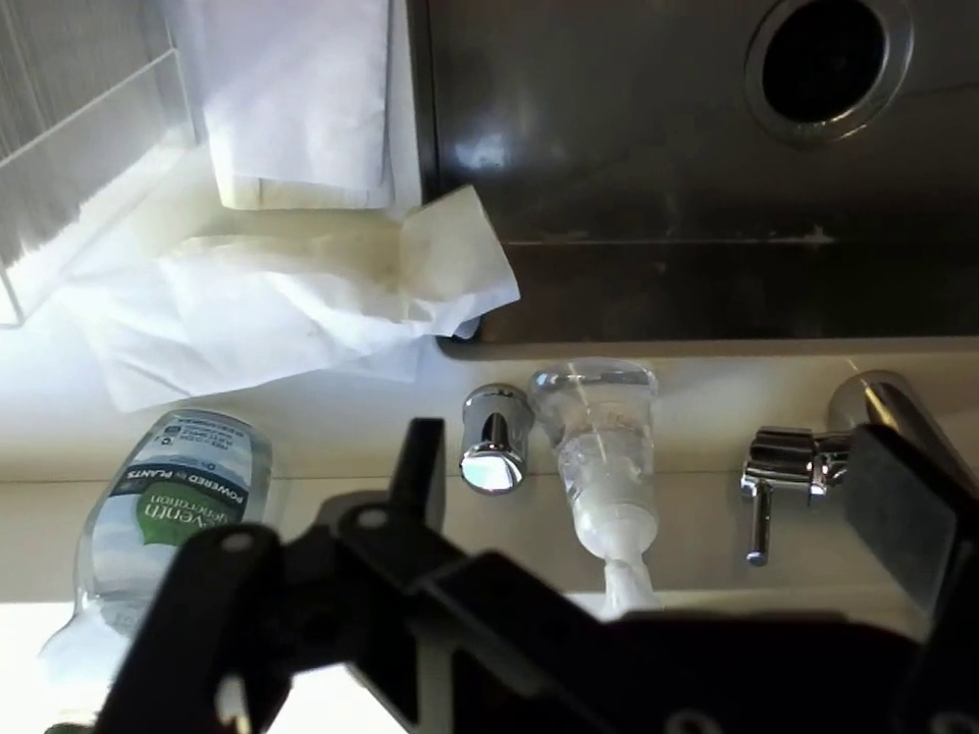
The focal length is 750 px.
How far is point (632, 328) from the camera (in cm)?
50.5
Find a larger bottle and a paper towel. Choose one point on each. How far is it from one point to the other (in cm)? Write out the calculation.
Larger bottle: pixel (188, 485), depth ≈ 43.3 cm
Paper towel: pixel (242, 312), depth ≈ 39.5 cm
Gap across the image ≈ 10.7 cm
Depth gap = 43.3 − 39.5 = 3.8 cm
Straight-line distance = √(gap across the image² + depth gap²) = √(10.7² + 3.8²) = 11.4 cm
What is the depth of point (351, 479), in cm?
52.1
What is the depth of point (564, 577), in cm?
45.5
